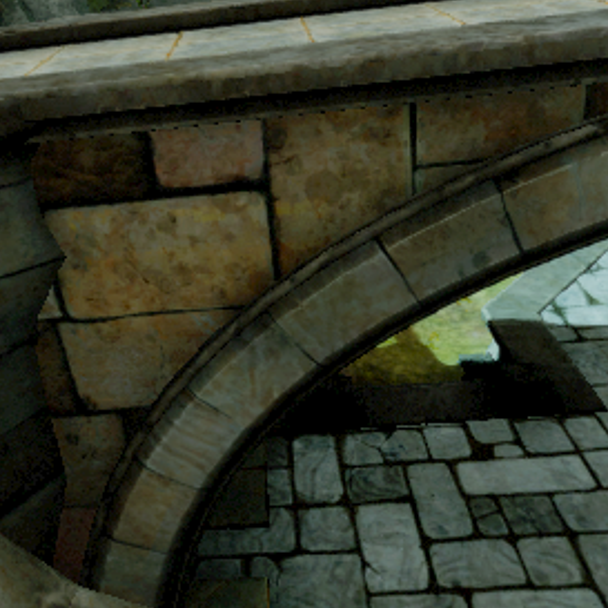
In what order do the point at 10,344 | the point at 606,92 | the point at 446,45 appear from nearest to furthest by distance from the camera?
the point at 446,45
the point at 606,92
the point at 10,344

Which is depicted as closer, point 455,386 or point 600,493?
point 600,493

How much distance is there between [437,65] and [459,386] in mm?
6003

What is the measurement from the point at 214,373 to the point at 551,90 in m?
2.96

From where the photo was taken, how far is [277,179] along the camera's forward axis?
4.70 metres

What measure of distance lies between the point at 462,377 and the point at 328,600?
4.87m

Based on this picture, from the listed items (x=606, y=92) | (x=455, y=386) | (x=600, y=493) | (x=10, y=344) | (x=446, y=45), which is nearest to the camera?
(x=446, y=45)

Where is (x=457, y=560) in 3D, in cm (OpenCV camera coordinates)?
(139, 236, 743)

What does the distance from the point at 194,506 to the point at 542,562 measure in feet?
11.4

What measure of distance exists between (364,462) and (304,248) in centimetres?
426

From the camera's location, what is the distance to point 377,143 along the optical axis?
463 centimetres

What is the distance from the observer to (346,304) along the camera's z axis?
16.6ft

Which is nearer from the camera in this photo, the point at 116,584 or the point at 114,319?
the point at 114,319

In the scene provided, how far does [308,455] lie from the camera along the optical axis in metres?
8.73

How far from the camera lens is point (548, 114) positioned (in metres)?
4.62

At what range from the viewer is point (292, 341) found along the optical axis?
518cm

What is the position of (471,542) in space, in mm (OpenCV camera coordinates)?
(1554, 2246, 7603)

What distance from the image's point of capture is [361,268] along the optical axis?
4.92 m

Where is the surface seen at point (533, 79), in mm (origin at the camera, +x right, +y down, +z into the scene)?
(1379, -1404, 4431)

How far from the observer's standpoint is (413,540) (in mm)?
7637

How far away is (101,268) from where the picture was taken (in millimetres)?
4932

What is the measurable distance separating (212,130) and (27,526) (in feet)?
11.6

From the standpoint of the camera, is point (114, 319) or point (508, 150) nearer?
point (508, 150)
